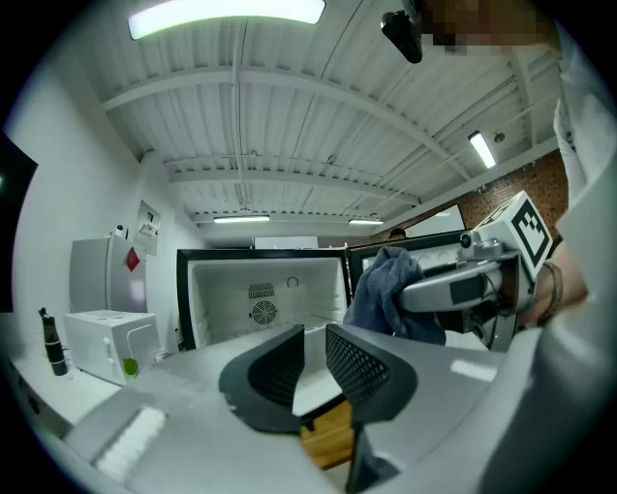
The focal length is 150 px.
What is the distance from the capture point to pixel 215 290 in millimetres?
414

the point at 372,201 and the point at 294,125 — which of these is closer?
the point at 294,125

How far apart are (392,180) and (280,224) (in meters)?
2.99

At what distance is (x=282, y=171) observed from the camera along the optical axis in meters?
2.34

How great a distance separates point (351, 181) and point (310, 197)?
0.94 metres

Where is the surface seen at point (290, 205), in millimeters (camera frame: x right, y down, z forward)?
(-450, -1005, 3489)

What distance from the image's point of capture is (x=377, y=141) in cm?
175.3

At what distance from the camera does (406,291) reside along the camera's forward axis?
113 mm

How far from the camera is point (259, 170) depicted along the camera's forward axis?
2222 millimetres

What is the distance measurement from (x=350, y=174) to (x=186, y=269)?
2877 mm

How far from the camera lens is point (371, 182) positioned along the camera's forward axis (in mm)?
2784

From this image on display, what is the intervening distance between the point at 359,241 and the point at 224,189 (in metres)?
3.85

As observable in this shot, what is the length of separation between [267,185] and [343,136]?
5.196ft

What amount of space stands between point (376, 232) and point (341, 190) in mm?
2221

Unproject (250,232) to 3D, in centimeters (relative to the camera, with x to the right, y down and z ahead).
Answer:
(-159.3, -38.8, 386.7)

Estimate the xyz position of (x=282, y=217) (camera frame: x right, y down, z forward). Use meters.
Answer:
(-0.693, -0.784, 3.811)

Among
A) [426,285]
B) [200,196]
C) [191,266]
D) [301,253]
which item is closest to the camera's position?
[426,285]

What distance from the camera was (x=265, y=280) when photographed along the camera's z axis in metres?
0.51

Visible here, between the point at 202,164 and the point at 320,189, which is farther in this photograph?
the point at 320,189

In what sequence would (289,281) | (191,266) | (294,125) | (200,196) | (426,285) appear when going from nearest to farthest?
(426,285) → (191,266) → (289,281) → (294,125) → (200,196)

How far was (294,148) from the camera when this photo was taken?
188.2 centimetres

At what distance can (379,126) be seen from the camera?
1.49 metres

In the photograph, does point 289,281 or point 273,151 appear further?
point 273,151
